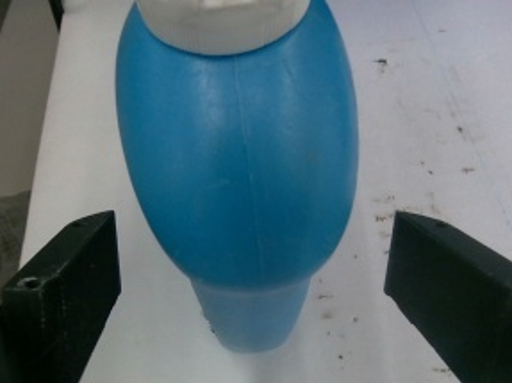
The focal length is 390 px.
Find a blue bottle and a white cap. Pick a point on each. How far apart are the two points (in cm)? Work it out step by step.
Blue bottle: pixel (238, 122), depth ≈ 7.1 cm
White cap: pixel (211, 27), depth ≈ 6.4 cm
Difference across the image ≈ 1.5 cm
Depth difference = 7.1 - 6.4 = 0.7 cm
Distance = √(difference across the image² + depth difference²) = √(1.5² + 0.7²) = 1.7 cm
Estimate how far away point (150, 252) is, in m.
0.24
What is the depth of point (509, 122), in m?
0.26
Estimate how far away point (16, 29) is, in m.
1.36
